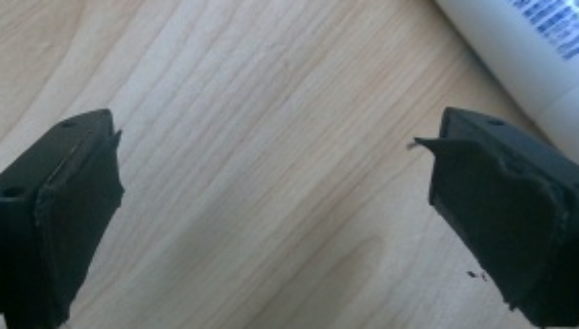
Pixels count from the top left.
the depth at pixel (411, 157) in centimetres? Answer in a sentence. In this image, the depth of pixel (411, 157) is roughly 13.9 centimetres.
Estimate the distance from the camera to pixel (76, 27). Report lengths in centimetres. Answer in a sentence. Pixel (76, 27) appears at a camera distance of 14.4 centimetres.
Pixel (411, 210) closer than 20 centimetres to the lens? yes
I need to know if pixel (364, 130) is closer than 6 centimetres to the camera. no
Depth of pixel (265, 190) from the viewer in centimetres? Answer in a sentence. Pixel (265, 190) sits 13.3 centimetres from the camera.
Range to pixel (536, 9) in centimetres? Answer in a sentence. Seen from the camera, pixel (536, 9) lies at a depth of 12.1 centimetres.
